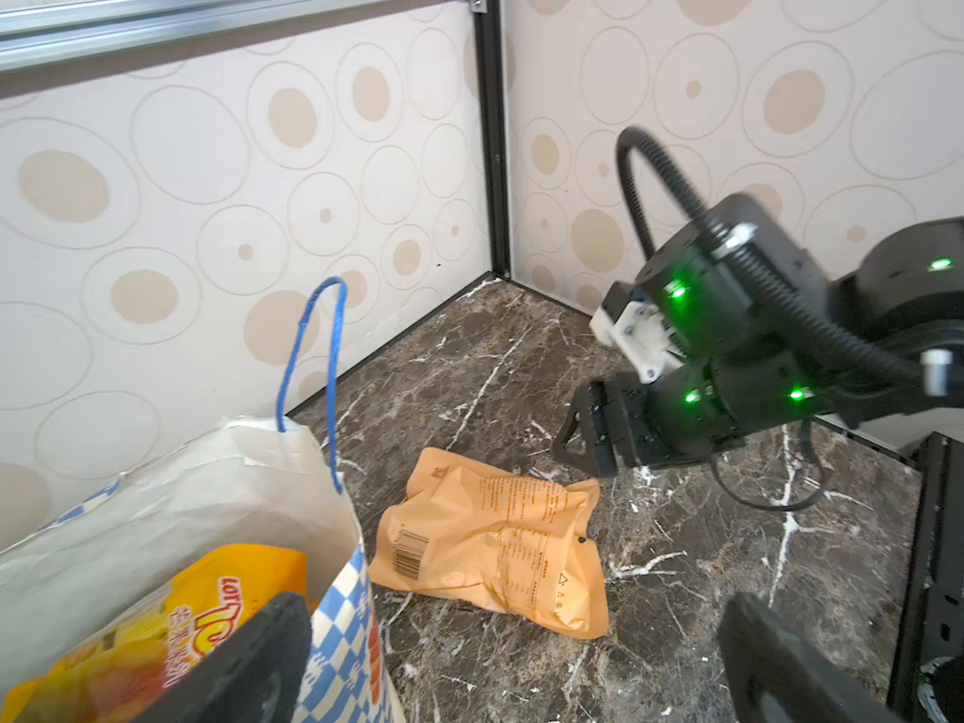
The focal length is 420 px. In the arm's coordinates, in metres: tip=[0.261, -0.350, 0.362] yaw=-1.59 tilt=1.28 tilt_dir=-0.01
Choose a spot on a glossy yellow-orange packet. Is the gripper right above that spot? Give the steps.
Glossy yellow-orange packet: pixel (178, 626)
Going straight down, the gripper lands: below the image
Gap right in the image ≈ -0.204 m
Gap up in the image ≈ 0.056 m
Image right, in the arm's axes = (cos(yaw), sin(yaw)) = (cos(-1.59), sin(-1.59)) = (-0.019, -1.000)
Image up, in the arm's axes = (-sin(yaw), cos(yaw)) = (1.000, -0.019)
Move = gap right × image right + gap up × image up = -0.204 × (-0.019, -1.000) + 0.056 × (1.000, -0.019) = (0.060, 0.203) m
Target = tip + move = (0.261, -0.350) + (0.060, 0.203) = (0.321, -0.147) m
Length of the move = √(0.060² + 0.203²) = 0.212 m
Lined up (within 0.02 m)? 0.212 ≥ 0.02, so no
